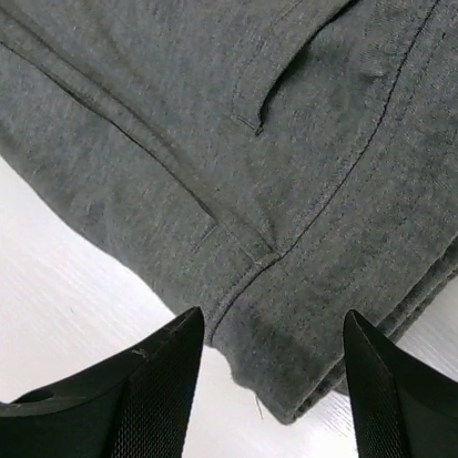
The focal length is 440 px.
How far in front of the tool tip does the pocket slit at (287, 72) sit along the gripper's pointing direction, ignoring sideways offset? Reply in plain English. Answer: Counting only the direction the gripper points, the pocket slit at (287, 72) is ahead of the jaw tips by 0.093 metres.
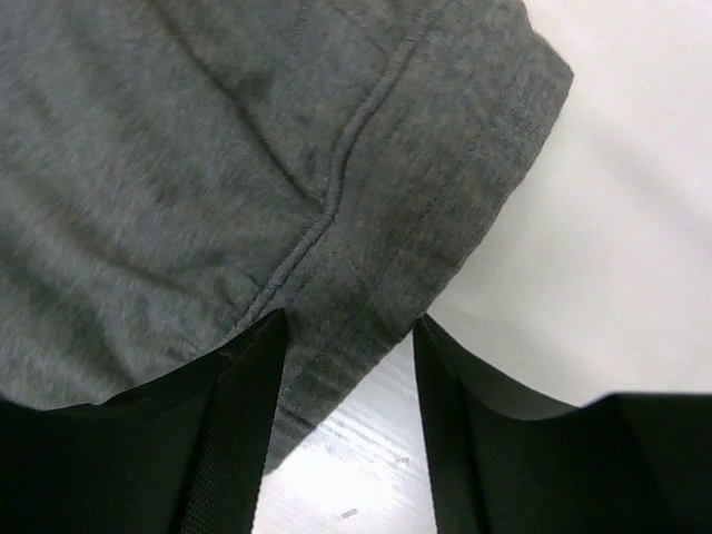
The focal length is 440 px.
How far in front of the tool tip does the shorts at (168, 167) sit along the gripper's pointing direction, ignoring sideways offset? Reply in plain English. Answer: Counting only the direction the gripper points, the shorts at (168, 167) is ahead of the jaw tips by 0.040 metres.
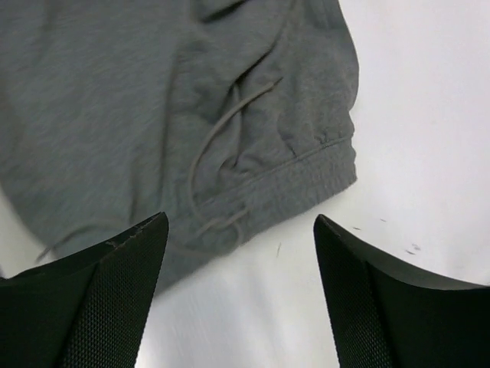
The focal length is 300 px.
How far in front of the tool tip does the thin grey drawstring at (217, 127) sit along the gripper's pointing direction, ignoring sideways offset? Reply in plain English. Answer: Counting only the direction the gripper points, the thin grey drawstring at (217, 127) is ahead of the jaw tips by 0.131 metres.
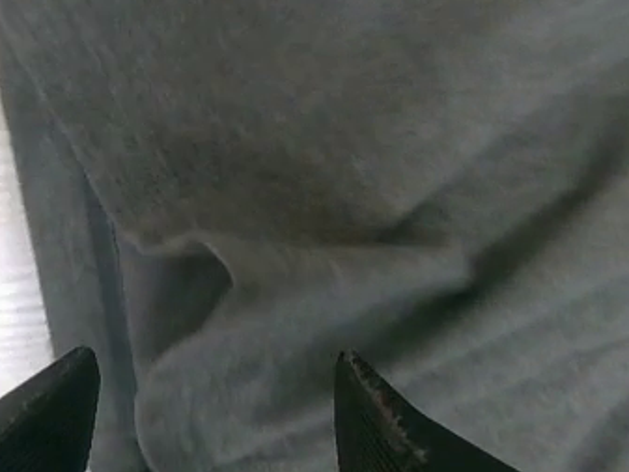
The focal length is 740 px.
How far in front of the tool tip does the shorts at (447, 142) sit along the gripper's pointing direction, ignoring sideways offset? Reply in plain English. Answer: Counting only the direction the gripper points, the shorts at (447, 142) is ahead of the jaw tips by 0.075 metres.
